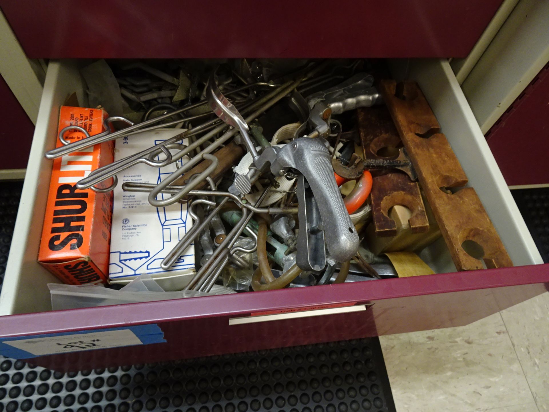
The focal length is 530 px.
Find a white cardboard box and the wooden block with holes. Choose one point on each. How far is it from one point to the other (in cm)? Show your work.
White cardboard box: pixel (147, 221), depth: about 56.4 cm
Wooden block with holes: pixel (443, 180), depth: about 57.9 cm
Gap across the image: about 32.2 cm
Depth gap = 57.9 - 56.4 = 1.5 cm
Distance = sqrt(gap across the image^2 + depth gap^2) = sqrt(32.2^2 + 1.5^2) = 32.2 cm
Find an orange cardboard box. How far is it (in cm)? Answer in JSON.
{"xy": [77, 206], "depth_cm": 51.1}
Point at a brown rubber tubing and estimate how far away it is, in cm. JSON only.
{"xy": [266, 267], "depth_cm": 55.2}
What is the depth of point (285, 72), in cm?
66.2
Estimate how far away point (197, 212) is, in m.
0.58
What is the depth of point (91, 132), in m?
0.55
